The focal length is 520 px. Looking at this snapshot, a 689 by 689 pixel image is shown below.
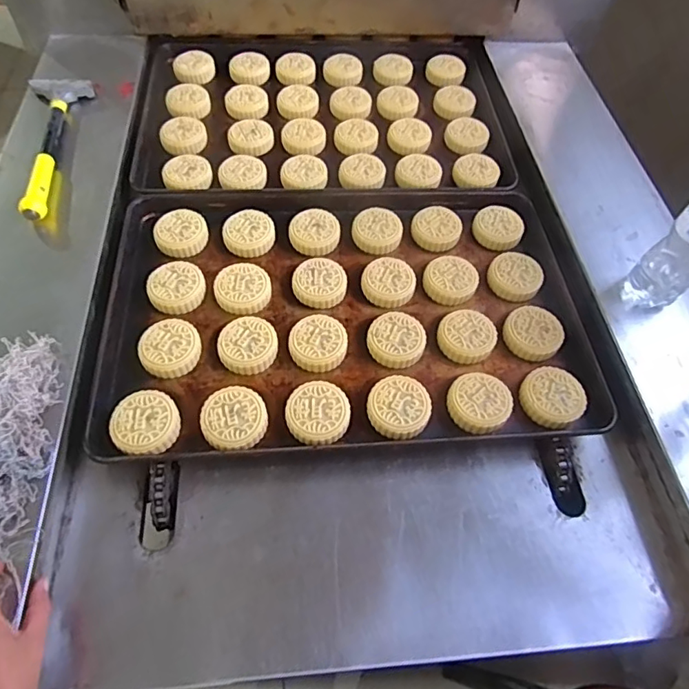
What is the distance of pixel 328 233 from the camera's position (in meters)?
0.73

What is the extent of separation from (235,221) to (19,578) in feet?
1.60

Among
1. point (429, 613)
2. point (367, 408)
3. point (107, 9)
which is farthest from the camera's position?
point (107, 9)

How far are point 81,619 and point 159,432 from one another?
18.7cm

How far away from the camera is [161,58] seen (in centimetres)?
92.2

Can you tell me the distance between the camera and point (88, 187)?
0.74 m

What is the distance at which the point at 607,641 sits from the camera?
523 mm

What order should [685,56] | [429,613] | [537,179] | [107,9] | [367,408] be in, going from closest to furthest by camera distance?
[429,613]
[367,408]
[537,179]
[107,9]
[685,56]

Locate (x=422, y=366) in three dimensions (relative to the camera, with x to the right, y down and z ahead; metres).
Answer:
(0.099, 0.028, 0.653)

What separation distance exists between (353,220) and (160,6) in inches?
21.00

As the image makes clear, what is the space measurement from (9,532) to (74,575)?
0.08 metres

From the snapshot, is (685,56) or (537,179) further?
(685,56)

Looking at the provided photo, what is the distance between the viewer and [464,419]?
60.2 centimetres

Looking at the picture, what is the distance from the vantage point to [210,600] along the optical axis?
20.32 inches

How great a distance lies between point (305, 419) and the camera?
1.898 ft

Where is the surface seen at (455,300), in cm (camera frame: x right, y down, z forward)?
(15.0, -6.0, 69.8)

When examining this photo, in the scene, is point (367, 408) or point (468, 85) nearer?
point (367, 408)

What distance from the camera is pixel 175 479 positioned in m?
0.57

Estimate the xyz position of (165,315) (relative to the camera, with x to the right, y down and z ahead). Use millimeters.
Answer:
(-230, -37, 660)

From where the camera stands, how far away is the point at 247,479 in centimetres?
58.1

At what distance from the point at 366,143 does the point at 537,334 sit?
0.43 metres

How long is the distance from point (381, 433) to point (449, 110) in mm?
618

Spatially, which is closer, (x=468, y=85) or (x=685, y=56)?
(x=468, y=85)
